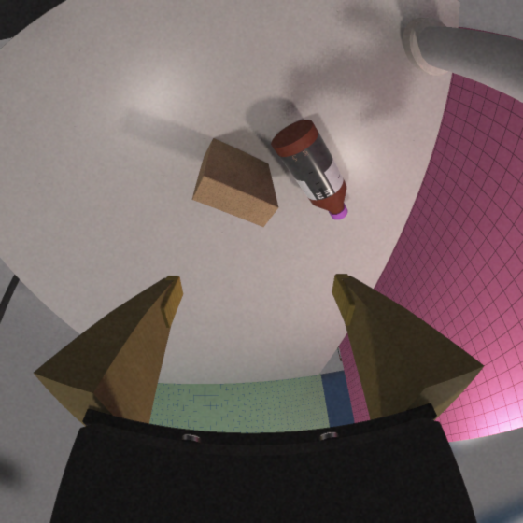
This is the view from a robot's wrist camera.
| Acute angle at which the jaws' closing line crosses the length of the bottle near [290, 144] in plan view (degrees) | 55 |
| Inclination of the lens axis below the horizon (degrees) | 41 |
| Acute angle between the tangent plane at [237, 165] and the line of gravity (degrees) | 0 |
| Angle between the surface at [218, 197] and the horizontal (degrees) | 0 |
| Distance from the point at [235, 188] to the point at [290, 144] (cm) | 8.7 |
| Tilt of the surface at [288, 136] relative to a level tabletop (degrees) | 90 |
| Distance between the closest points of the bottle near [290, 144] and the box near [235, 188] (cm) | 2.3 |
